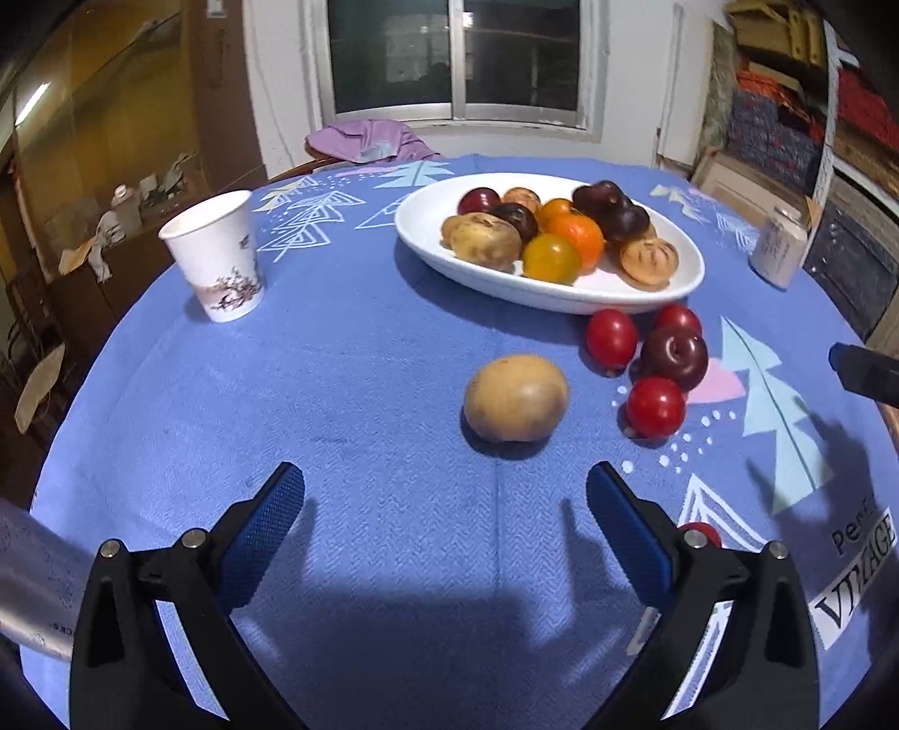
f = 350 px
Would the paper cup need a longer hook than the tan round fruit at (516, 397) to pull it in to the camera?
Yes
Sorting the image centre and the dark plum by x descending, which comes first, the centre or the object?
The object
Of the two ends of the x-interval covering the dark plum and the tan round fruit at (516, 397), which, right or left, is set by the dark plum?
Right
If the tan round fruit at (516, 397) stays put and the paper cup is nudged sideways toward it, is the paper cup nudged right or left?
Right
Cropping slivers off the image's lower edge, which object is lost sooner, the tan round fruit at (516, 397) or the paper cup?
The tan round fruit
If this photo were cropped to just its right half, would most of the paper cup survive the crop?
No
